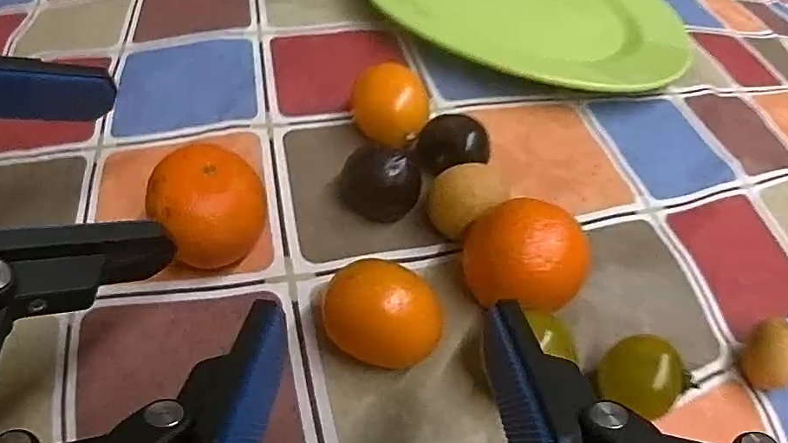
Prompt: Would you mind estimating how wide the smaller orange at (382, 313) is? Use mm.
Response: 35 millimetres

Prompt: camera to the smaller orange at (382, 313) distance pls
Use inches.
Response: 5.5 inches

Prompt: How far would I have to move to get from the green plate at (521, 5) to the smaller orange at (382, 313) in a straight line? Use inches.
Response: 9.9 inches

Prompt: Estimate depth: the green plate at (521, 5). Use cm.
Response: 32.5 centimetres

